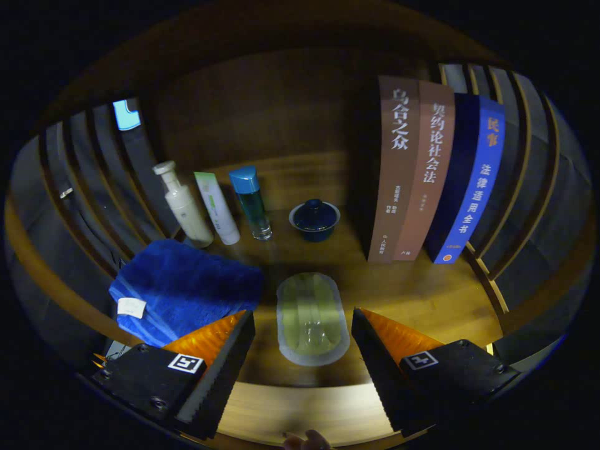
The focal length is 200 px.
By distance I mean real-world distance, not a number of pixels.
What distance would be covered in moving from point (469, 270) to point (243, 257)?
35.9 centimetres

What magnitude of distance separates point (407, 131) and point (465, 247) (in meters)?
0.235

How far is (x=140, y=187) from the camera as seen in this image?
0.282 metres

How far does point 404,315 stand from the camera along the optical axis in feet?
0.641

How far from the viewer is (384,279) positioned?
0.245 meters

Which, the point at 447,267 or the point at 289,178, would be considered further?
the point at 289,178

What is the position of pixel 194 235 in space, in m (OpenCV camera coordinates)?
(-0.190, 0.021, 0.334)

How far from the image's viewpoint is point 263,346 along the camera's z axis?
18.7 centimetres

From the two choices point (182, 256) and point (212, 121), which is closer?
point (182, 256)

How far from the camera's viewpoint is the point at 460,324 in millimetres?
159

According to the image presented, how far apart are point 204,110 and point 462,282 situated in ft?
1.719

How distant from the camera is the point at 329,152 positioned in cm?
33.6

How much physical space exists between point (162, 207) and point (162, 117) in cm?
21.7

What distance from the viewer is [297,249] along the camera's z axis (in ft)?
1.037

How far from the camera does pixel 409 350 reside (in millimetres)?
73

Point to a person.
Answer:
(308, 440)

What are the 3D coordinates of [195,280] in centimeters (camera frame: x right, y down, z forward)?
(-12.1, 7.2, 20.5)

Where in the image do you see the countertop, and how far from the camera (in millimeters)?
(430, 300), 203 millimeters

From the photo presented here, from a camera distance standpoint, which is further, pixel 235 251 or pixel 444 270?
pixel 235 251
